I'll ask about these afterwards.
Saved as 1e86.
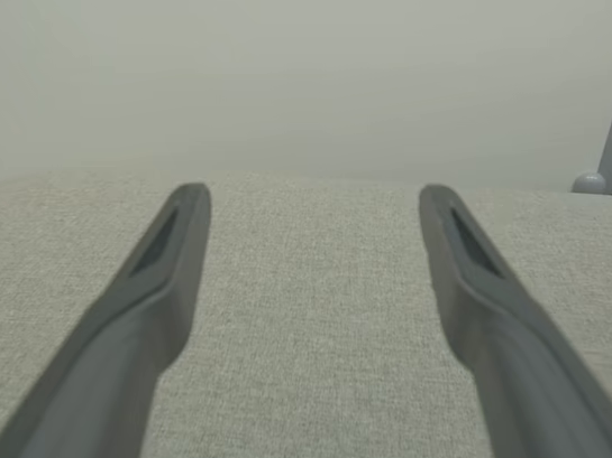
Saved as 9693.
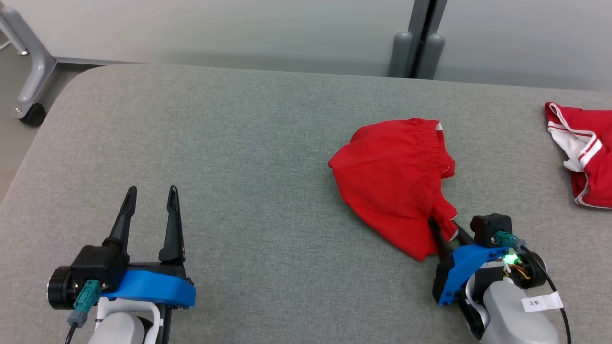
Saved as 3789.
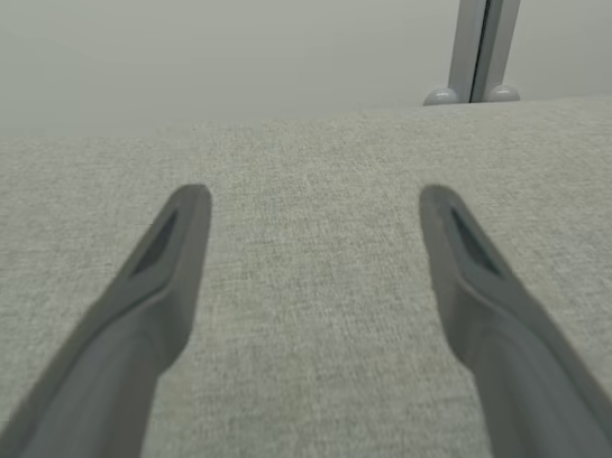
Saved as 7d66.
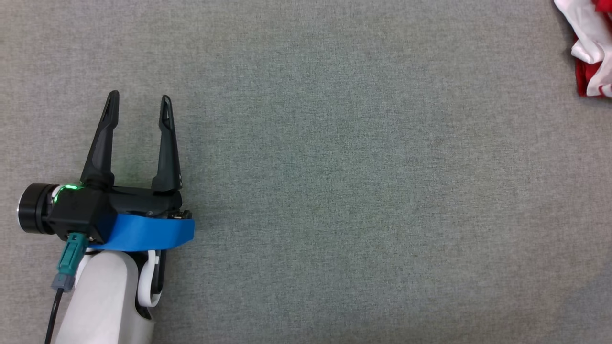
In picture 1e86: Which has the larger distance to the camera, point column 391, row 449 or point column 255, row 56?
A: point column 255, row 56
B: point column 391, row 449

A

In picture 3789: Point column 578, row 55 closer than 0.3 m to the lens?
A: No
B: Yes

A

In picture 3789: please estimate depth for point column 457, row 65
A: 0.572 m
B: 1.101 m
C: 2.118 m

A

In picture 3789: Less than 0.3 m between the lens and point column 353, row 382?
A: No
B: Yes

B

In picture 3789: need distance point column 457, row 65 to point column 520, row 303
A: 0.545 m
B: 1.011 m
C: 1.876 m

A

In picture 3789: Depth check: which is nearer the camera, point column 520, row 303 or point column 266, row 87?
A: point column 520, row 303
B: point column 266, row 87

A

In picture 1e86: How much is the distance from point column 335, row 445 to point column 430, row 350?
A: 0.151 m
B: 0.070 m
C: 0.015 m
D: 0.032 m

B

